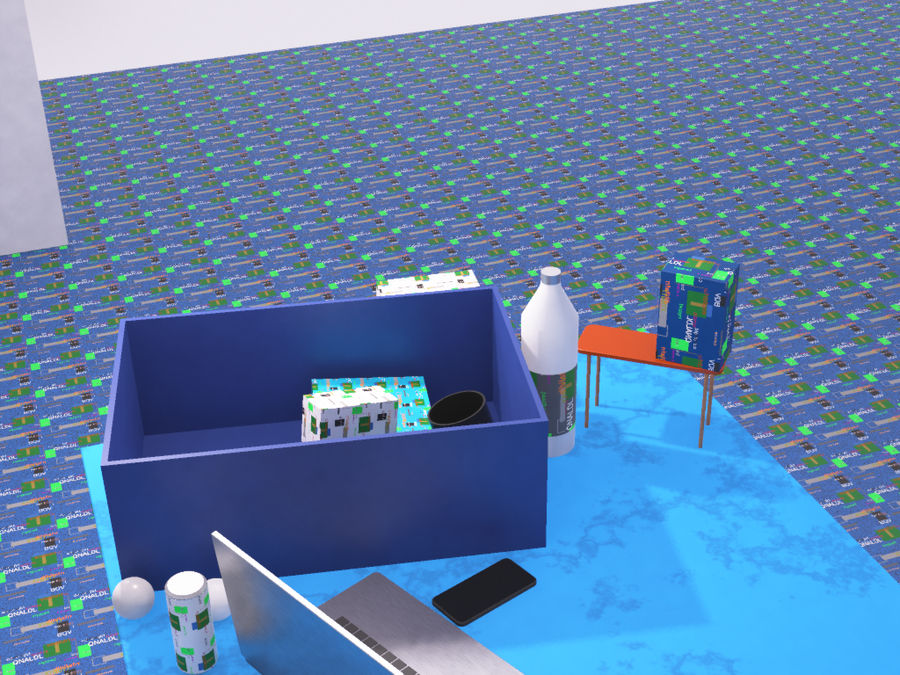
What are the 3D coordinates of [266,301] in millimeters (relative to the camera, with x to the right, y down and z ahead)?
(-581, -113, 4213)

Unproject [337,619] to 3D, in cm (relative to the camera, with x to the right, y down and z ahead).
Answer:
(-15.0, 37.8, 178.5)

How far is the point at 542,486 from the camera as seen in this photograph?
6.135 feet

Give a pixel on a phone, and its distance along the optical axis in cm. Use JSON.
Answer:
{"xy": [483, 591], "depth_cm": 183.3}

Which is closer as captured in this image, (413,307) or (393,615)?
(393,615)

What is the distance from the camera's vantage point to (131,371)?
6.883 feet

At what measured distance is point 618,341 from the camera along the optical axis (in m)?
2.133

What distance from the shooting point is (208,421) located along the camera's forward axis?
2.195 m

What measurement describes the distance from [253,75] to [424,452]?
15.042ft

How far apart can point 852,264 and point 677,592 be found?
2769 millimetres

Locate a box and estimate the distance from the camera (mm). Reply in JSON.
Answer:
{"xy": [697, 311], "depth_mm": 2011}

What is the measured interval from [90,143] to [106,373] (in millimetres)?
1850

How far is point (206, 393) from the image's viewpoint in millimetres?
2168

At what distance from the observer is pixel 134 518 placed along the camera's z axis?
5.888ft

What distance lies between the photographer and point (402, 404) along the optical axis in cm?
210.3

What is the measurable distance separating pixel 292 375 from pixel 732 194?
9.920ft

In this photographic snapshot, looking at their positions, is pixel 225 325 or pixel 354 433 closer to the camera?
pixel 354 433

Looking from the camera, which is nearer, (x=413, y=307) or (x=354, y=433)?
(x=354, y=433)

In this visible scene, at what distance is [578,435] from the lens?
7.123 ft
